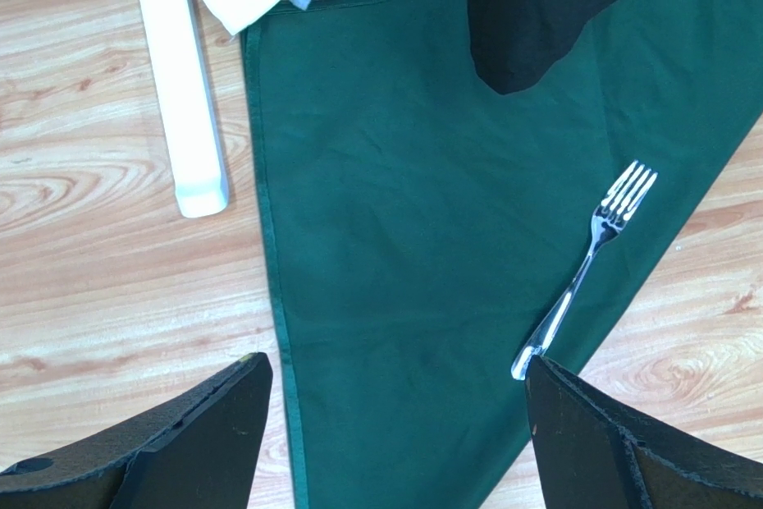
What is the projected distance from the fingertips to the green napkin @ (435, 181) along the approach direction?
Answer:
Roughly 0.215 m
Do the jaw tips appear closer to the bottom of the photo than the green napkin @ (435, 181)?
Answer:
Yes
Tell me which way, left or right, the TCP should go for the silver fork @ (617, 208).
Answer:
Right
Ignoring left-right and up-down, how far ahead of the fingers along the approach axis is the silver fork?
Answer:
Roughly 0.205 m
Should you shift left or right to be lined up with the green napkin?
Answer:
Right
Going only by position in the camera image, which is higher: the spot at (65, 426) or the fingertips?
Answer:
The fingertips
